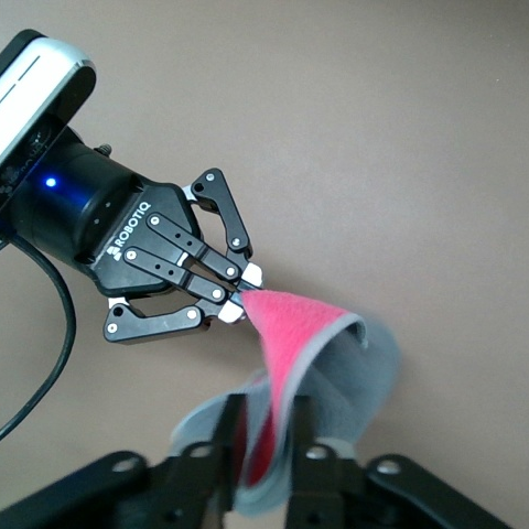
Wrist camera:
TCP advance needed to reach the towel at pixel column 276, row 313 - 2.5 centimetres
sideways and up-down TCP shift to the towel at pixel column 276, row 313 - 0.1 centimetres right, 3.7 centimetres up
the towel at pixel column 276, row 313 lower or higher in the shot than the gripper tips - higher
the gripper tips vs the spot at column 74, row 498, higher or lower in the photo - higher
